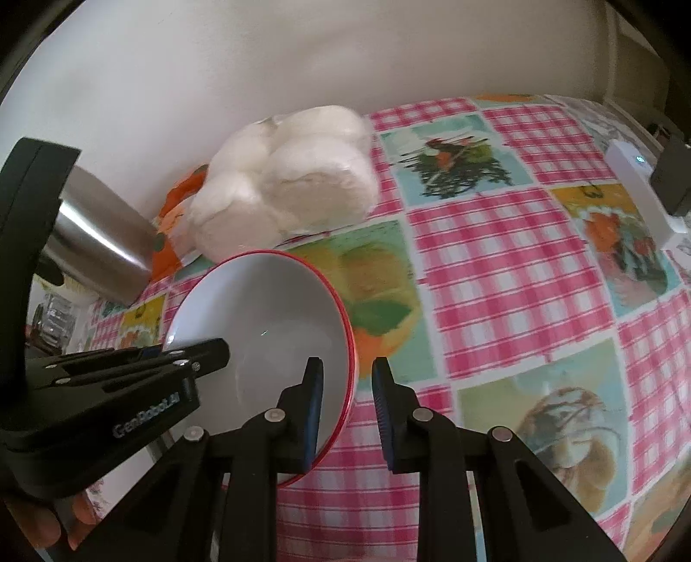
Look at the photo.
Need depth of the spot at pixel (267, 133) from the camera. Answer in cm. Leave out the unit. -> 18.8
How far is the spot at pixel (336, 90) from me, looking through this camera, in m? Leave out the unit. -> 0.260
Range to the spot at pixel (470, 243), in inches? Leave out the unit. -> 6.2
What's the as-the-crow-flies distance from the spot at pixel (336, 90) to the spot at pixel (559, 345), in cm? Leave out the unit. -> 34.9
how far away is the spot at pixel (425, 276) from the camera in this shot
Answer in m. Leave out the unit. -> 0.158
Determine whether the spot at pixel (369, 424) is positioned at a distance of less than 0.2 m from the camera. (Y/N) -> Y
